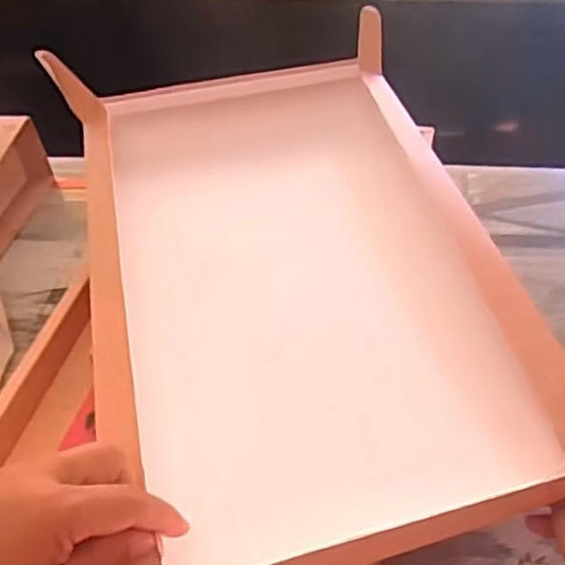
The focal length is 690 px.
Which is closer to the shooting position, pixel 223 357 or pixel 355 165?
pixel 223 357

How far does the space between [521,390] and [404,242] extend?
16.2cm

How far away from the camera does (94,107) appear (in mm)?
713

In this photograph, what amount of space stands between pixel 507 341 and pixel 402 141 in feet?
0.82

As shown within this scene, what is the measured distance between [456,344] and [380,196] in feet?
0.53

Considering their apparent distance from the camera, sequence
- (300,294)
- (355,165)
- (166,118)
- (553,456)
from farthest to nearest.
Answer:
(166,118)
(355,165)
(300,294)
(553,456)

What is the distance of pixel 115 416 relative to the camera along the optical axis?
17.63 inches

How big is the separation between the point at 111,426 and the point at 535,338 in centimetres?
28.3

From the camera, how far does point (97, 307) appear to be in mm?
530

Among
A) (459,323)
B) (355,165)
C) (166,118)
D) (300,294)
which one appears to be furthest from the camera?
(166,118)

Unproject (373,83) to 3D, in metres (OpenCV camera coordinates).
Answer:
(0.097, -0.209, 0.732)

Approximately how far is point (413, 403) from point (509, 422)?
0.235 ft

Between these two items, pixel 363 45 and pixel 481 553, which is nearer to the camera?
pixel 481 553

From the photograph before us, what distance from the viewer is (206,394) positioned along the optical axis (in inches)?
19.79

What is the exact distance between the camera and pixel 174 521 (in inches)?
15.20

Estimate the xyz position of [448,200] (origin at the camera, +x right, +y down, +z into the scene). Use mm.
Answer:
(141, -70, 574)

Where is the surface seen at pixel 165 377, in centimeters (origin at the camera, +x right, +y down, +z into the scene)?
(-8.0, 6.7, 50.0)

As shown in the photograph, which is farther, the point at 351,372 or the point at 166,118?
the point at 166,118

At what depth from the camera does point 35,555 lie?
325 mm

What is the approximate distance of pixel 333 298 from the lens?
536mm

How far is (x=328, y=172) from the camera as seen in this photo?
0.62 m

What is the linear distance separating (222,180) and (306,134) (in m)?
0.11

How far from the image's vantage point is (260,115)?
2.336 ft
